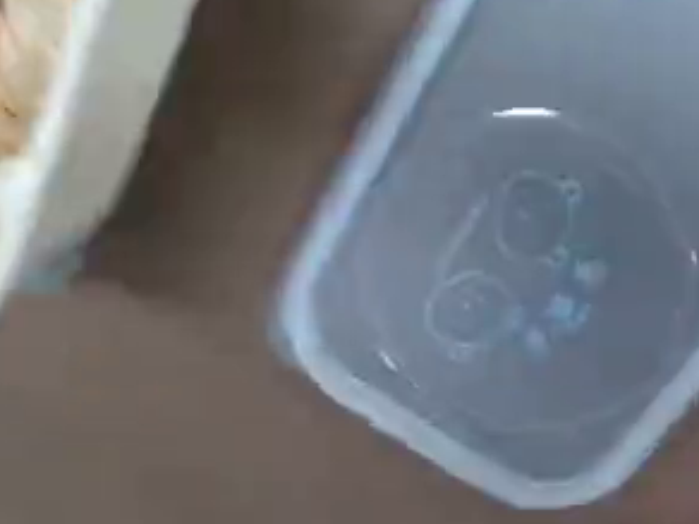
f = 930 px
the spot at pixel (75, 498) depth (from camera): 32 cm
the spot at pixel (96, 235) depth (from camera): 29 cm
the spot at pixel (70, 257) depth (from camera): 28 cm
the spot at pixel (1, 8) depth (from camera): 19 cm
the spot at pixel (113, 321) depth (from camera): 29 cm
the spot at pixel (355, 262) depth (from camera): 26 cm
